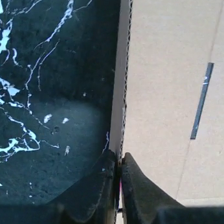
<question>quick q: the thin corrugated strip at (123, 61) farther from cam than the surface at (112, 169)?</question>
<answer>yes</answer>
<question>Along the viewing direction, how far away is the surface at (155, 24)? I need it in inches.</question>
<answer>around 6.6in</answer>
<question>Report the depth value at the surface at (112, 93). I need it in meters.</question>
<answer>around 0.184m</answer>
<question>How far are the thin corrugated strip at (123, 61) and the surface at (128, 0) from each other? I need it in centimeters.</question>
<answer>around 3.5cm</answer>
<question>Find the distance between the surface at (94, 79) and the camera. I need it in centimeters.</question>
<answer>around 17.9cm</answer>
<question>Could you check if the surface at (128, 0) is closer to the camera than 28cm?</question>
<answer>yes</answer>
